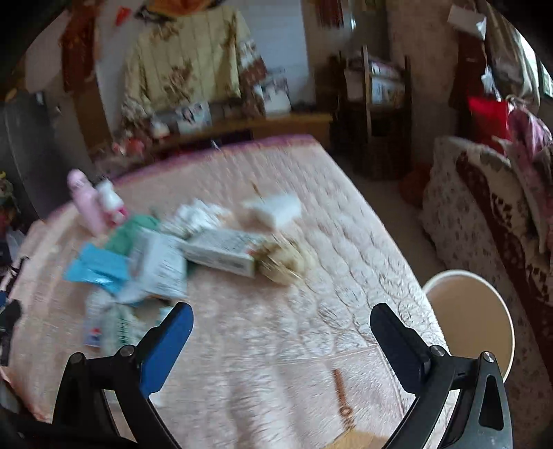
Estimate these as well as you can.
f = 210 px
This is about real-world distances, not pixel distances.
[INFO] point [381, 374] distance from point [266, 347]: 11.4 centimetres
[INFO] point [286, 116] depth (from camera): 126.5 centimetres
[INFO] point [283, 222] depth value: 31.8 centimetres
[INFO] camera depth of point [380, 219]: 100.3 centimetres
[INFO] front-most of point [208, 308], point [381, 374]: point [381, 374]
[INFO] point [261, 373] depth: 17.0 centimetres
